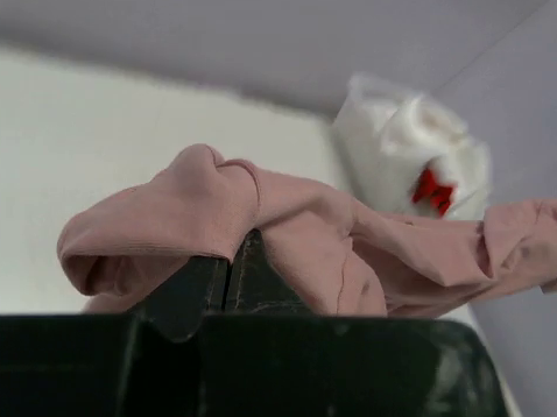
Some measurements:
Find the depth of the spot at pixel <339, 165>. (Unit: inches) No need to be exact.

32 in from the camera.

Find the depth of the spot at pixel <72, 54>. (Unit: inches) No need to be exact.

24 in from the camera.

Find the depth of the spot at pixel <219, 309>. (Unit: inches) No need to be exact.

3 in from the camera.

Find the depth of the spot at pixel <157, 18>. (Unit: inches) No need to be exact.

24 in from the camera.

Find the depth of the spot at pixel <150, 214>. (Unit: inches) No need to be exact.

5 in from the camera.

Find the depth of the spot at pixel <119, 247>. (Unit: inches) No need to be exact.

5 in from the camera.

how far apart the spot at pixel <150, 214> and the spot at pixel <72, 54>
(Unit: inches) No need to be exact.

~23 in

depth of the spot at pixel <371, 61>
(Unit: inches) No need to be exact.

33 in.

